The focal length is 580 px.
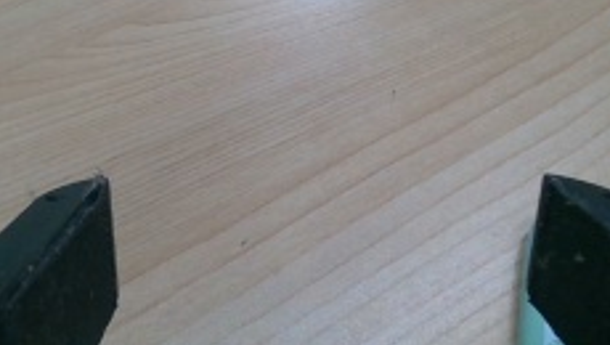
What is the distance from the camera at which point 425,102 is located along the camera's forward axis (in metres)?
0.213

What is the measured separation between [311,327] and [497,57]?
0.428ft

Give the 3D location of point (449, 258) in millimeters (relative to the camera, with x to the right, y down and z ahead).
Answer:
(43, 26, 178)

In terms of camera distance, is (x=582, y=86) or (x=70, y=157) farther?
(x=582, y=86)

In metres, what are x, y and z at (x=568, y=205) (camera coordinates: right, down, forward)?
(0.040, 0.005, 0.091)

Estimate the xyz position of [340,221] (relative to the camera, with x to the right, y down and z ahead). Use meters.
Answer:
(0.011, 0.016, 0.184)

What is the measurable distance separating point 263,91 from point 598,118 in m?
0.120

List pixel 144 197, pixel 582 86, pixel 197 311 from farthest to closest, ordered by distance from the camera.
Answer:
pixel 582 86, pixel 144 197, pixel 197 311

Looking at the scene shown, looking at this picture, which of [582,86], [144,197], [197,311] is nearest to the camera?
[197,311]

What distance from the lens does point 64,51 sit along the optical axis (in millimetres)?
225

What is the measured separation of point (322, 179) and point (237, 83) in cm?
5.3

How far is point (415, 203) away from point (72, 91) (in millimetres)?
132

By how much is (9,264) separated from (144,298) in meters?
0.103

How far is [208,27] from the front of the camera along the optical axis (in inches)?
9.20

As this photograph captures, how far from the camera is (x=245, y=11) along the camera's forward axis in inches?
9.43

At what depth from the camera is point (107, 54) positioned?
0.736 ft

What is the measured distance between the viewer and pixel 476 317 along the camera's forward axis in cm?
16.8

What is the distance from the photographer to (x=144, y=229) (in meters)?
0.180

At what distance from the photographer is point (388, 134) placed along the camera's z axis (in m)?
0.205

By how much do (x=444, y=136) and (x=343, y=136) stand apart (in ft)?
0.115

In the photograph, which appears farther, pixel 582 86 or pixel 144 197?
pixel 582 86

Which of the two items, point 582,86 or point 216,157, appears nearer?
point 216,157

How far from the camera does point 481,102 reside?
8.42 inches
